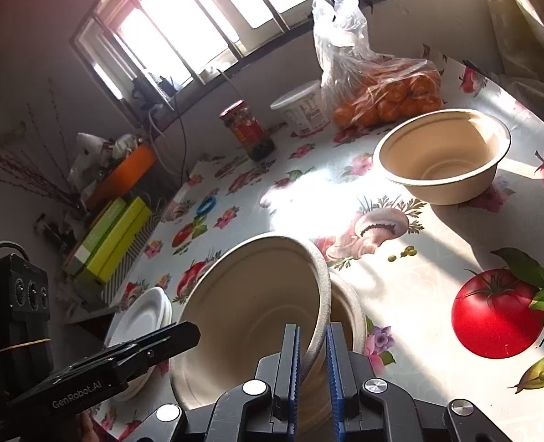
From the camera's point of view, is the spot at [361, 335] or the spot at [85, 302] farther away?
spot at [85, 302]
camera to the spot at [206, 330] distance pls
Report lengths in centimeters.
19.8
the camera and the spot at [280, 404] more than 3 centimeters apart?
yep
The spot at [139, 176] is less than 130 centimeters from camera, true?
yep
